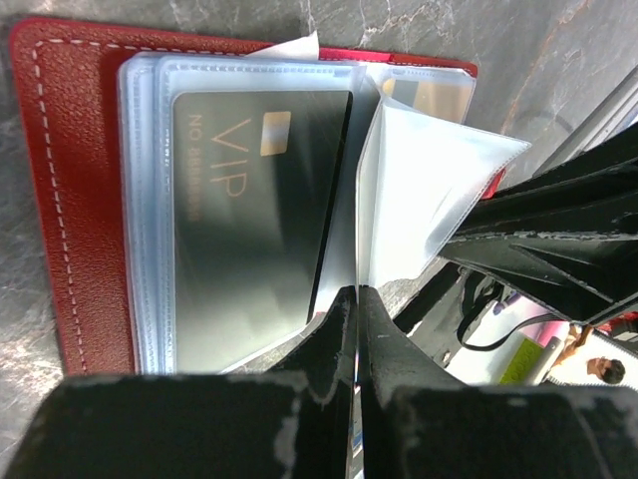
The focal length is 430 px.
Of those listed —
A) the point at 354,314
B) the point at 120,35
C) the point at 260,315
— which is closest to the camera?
the point at 120,35

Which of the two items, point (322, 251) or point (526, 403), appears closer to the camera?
point (526, 403)

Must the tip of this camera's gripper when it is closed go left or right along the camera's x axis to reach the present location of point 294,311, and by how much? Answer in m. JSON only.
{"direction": "left", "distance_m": 0.023}

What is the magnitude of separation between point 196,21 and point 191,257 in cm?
6.0

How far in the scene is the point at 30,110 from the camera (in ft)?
0.274

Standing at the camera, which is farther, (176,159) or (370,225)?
(370,225)

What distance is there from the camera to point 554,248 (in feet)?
0.562

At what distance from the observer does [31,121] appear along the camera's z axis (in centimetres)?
8.4

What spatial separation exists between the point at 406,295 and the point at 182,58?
0.186m

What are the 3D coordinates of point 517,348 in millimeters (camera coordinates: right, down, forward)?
(308, 169, 638)

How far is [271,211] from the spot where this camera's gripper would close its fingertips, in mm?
41

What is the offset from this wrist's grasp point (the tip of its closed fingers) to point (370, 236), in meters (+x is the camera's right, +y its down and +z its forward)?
(0.006, -0.020, 0.017)

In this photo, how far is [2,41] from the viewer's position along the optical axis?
77mm

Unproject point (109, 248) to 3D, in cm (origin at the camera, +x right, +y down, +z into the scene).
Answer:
(-4.9, 0.2, 10.7)

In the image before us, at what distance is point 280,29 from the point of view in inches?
4.34

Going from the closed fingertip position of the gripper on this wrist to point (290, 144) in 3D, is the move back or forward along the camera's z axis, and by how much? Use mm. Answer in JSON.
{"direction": "back", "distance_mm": 19}

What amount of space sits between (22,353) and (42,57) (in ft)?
0.216

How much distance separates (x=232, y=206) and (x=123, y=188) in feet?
0.098

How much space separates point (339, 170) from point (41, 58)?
0.090 meters

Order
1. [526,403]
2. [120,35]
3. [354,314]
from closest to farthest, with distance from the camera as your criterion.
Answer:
1. [526,403]
2. [120,35]
3. [354,314]

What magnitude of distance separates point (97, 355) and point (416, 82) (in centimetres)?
13.3

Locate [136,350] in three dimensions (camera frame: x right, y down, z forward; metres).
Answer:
(-0.052, 0.032, 0.128)

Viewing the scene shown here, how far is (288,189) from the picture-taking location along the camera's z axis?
5.42 inches

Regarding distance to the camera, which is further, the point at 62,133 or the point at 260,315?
the point at 260,315

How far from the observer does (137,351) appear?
0.128m

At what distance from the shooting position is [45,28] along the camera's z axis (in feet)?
0.260

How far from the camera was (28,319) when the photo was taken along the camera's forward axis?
103mm
